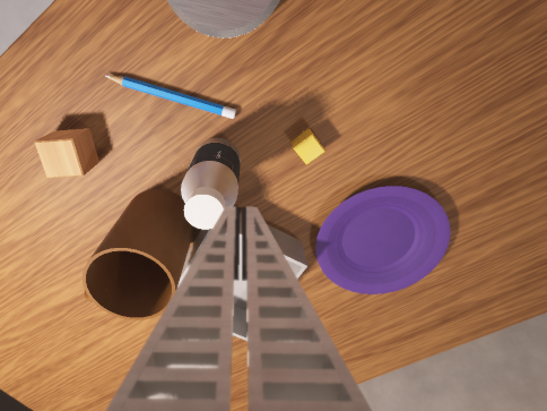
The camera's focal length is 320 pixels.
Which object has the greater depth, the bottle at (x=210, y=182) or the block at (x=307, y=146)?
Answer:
The block is the more distant one.
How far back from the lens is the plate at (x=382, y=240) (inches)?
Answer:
Around 15.4 in.
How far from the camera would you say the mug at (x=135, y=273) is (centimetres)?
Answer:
Depth: 33.2 cm.
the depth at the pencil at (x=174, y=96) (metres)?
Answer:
About 0.290 m.
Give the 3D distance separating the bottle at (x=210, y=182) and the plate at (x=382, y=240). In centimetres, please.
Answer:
Close to 23.2 cm.
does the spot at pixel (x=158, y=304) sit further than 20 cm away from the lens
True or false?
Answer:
True.
